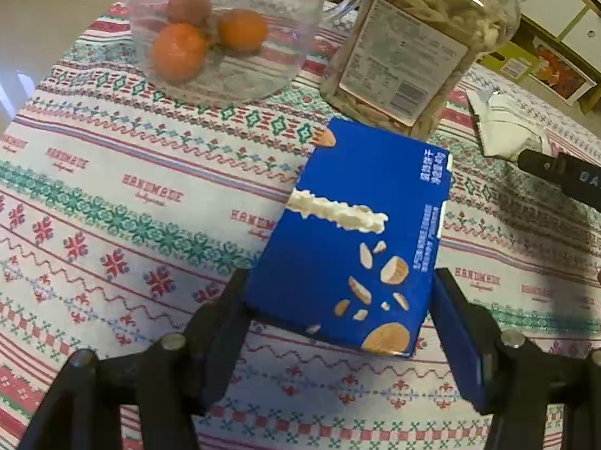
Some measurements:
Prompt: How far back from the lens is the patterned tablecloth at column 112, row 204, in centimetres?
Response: 15.8 centimetres

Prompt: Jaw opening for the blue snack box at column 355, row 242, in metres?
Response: 0.056 metres

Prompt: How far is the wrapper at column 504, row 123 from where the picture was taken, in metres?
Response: 0.249 metres

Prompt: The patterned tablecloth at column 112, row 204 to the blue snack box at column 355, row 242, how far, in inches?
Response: 5.6 inches

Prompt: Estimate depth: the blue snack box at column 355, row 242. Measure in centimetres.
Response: 11.3 centimetres

